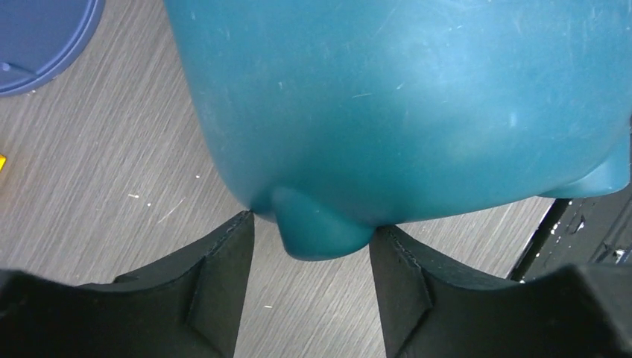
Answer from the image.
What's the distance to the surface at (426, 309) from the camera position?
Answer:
73 millimetres
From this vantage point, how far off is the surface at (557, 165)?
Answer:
103 millimetres
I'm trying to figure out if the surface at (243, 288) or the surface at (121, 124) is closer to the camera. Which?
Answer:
The surface at (243, 288)
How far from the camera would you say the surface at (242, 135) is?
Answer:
111 millimetres
